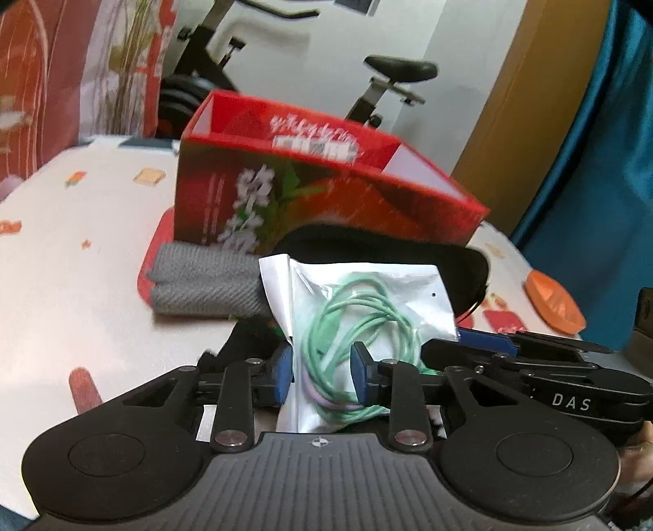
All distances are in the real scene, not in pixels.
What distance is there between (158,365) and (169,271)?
2.73 inches

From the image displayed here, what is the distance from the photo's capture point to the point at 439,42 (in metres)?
0.895

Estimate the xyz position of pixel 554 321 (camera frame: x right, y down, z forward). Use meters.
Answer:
(0.398, 0.078, 0.405)

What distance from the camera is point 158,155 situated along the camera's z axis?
0.428m

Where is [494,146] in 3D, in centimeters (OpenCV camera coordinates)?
(47.9, -35.5, 69.3)

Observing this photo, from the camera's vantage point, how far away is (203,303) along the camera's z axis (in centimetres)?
21.3

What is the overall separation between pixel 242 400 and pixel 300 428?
0.274 feet

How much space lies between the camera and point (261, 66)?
976mm

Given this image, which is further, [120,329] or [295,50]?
[295,50]

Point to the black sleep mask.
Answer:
(391, 249)

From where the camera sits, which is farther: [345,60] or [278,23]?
[345,60]

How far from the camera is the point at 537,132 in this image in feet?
2.170

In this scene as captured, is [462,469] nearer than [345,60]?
Yes

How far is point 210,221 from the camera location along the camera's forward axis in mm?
232

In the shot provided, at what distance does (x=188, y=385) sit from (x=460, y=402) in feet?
0.255

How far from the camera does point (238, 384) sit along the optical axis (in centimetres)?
8.5

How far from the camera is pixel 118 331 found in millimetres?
191

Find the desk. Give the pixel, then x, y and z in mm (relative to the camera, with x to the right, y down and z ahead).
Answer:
(69, 286), at (-218, 9, 197)

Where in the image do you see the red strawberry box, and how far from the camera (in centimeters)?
(326, 196), 24.0 centimeters

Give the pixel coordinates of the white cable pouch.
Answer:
[359, 310]

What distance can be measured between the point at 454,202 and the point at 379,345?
175 mm
